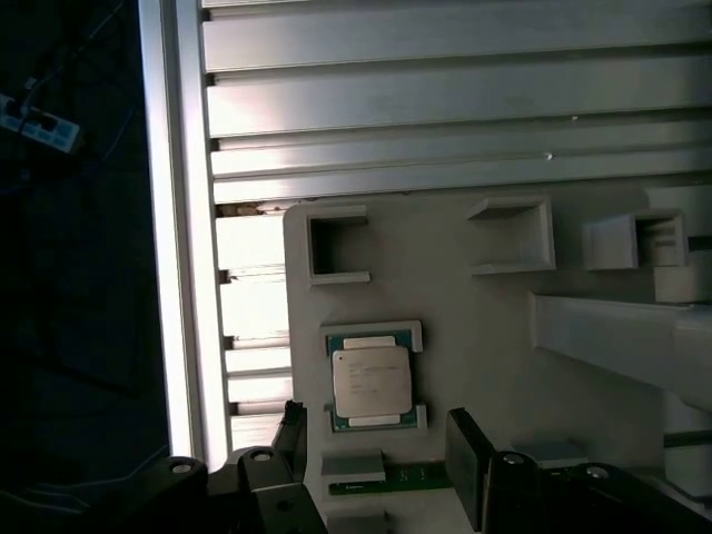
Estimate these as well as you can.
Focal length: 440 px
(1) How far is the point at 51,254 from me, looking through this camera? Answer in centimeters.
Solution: 108
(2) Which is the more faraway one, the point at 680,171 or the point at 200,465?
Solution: point at 680,171
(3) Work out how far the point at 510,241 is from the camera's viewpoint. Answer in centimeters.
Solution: 26
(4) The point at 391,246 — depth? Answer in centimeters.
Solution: 26
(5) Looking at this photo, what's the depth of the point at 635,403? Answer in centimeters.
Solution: 26
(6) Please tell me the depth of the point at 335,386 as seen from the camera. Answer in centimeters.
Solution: 24
